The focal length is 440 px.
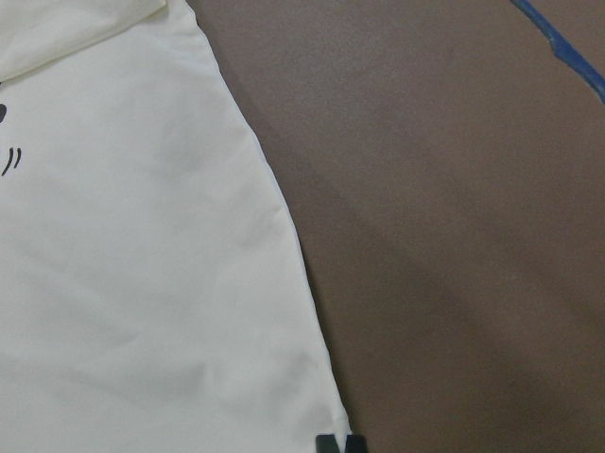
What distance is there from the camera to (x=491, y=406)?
0.630 feet

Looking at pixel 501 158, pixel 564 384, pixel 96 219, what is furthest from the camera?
pixel 96 219

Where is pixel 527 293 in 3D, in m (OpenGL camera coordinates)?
(0.103, -0.032, -0.201)

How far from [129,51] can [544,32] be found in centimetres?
25.7

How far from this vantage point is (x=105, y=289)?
251mm

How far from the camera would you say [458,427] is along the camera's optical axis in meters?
0.193

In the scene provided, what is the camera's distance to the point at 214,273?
0.239 metres

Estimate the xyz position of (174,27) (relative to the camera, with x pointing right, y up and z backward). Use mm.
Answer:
(-87, 133, -294)

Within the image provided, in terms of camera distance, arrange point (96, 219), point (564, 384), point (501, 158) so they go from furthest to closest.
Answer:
point (96, 219) > point (501, 158) > point (564, 384)

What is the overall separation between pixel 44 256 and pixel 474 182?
0.830ft

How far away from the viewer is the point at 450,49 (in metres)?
0.244

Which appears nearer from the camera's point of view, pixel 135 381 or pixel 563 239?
pixel 563 239

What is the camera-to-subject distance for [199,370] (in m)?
0.225

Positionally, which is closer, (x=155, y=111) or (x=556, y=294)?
(x=556, y=294)

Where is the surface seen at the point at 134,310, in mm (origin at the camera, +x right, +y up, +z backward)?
(-94, -47, -244)

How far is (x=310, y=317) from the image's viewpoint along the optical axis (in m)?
0.213

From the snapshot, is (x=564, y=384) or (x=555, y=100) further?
(x=555, y=100)

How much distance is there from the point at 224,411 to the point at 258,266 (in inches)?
2.91

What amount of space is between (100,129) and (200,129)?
0.072 meters

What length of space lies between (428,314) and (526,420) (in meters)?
0.059

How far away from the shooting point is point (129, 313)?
0.799 feet

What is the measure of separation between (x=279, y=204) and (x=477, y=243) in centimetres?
10.4

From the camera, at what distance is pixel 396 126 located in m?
0.239
